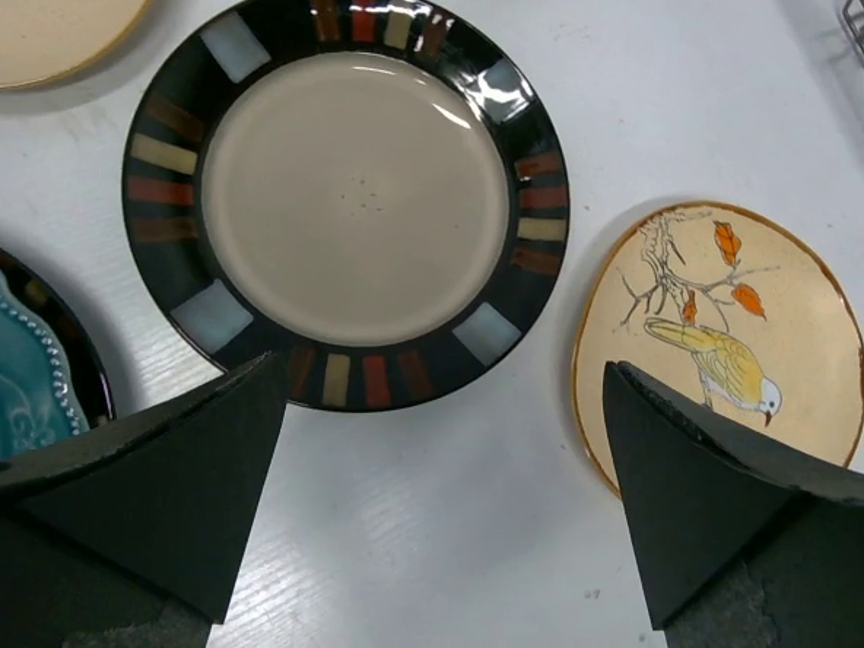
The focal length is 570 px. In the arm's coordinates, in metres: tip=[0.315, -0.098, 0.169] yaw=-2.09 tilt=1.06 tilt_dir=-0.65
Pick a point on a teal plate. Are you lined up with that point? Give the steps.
Teal plate: at (53, 384)
Going straight down, the gripper lands at: (388, 380)
Gap right in the picture ≈ -0.143 m
Gap up in the picture ≈ -0.006 m
Picture right, in the arm's axes = (cos(yaw), sin(yaw)) = (cos(-2.09), sin(-2.09)) = (-0.496, -0.868)
Picture up, in the arm's axes = (-sin(yaw), cos(yaw)) = (0.868, -0.496)
Move = gap right * picture right + gap up * picture up = -0.143 * (-0.496, -0.868) + (-0.006) * (0.868, -0.496) = (0.066, 0.127) m
Goal = tip + move = (0.315, -0.098) + (0.066, 0.127) = (0.381, 0.029) m
Distance to move = sqrt(0.066^2 + 0.127^2) = 0.143 m
Lined up (within 0.02 m)? 0.143 >= 0.02, so no
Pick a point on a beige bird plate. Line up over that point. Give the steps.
Beige bird plate: at (708, 298)
Going straight down, the gripper lands at: (388, 380)
Gap right in the picture ≈ 0.201 m
Gap up in the picture ≈ 0.055 m
Picture right, in the arm's axes = (cos(yaw), sin(yaw)) = (cos(-2.09), sin(-2.09)) = (-0.496, -0.868)
Picture up, in the arm's axes = (-sin(yaw), cos(yaw)) = (0.868, -0.496)
Move = gap right * picture right + gap up * picture up = 0.201 * (-0.496, -0.868) + 0.055 * (0.868, -0.496) = (-0.052, -0.202) m
Goal = tip + move = (0.315, -0.098) + (-0.052, -0.202) = (0.263, -0.300) m
Distance to move = sqrt((-0.052)^2 + (-0.202)^2) = 0.209 m
Lined up already (within 0.02 m)? 0.209 >= 0.02, so no
